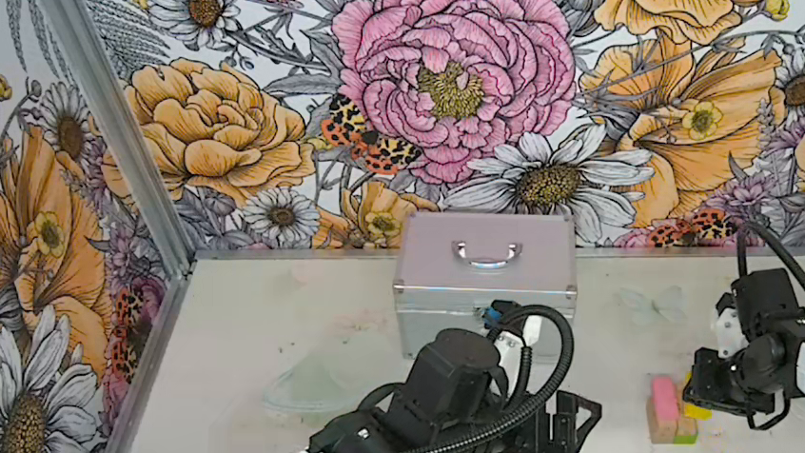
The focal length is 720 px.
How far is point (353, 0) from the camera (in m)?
0.942
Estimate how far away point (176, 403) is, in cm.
105.5
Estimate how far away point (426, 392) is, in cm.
57.4
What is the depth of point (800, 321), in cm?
70.7
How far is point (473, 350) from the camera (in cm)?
59.4
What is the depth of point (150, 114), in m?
1.067
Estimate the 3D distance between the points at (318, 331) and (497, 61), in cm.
49.1
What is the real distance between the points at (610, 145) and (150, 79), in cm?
67.3
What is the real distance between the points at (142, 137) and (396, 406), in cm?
75.7
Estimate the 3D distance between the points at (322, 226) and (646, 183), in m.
0.550
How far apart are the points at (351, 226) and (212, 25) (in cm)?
38.4
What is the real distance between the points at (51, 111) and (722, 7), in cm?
87.6
